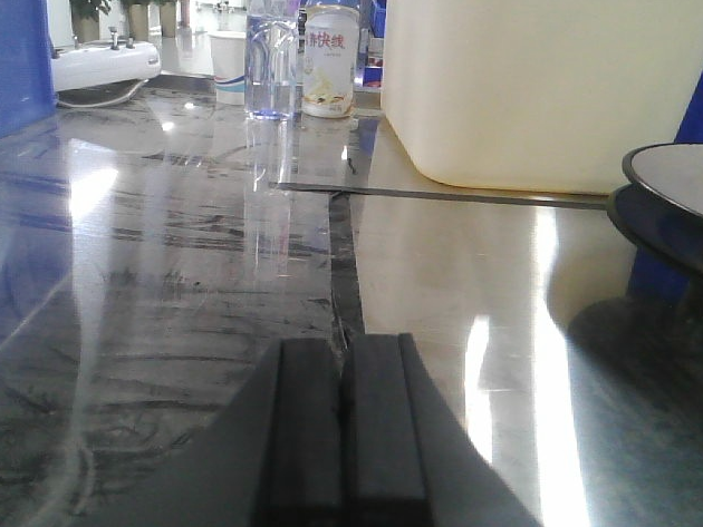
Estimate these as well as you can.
Q: What's the camera's distance to the point at (297,378) (inches)? No need to be exact. Tell me briefly.
A: Maybe 4 inches.
Q: The point at (319,347) or the point at (116,223): which one is farther away from the camera? Tell me briefly.
A: The point at (116,223) is further away.
Q: For the point at (95,427) and the point at (86,323), which is farther from the camera? Tell me briefly.
A: Probably the point at (86,323).
